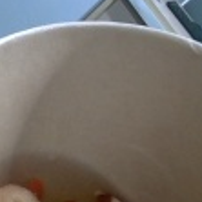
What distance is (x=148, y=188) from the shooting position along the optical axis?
0.126 meters

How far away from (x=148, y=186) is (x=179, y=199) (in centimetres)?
1.4

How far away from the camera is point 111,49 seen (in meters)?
0.106

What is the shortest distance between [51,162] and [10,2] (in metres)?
1.652

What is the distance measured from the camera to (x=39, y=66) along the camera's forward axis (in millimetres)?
102

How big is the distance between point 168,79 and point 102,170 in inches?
1.71

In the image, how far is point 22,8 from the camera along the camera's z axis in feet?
5.420

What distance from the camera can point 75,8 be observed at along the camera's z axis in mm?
1554

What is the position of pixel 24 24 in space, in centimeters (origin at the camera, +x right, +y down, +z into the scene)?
(-32.5, -32.1, 165.8)

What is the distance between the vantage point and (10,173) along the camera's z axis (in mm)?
114

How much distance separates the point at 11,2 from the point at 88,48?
5.451 ft

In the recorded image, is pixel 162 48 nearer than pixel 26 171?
Yes

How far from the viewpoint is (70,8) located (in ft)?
5.130

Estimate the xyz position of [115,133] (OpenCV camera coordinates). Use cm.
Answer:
(0.4, 1.0, 12.5)

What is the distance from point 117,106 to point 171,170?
2.4 cm

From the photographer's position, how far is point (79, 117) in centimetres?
12.1

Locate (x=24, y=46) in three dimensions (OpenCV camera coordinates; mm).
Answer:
(-19, -13, 95)

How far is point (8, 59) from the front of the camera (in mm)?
93

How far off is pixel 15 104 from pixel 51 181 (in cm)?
3.7
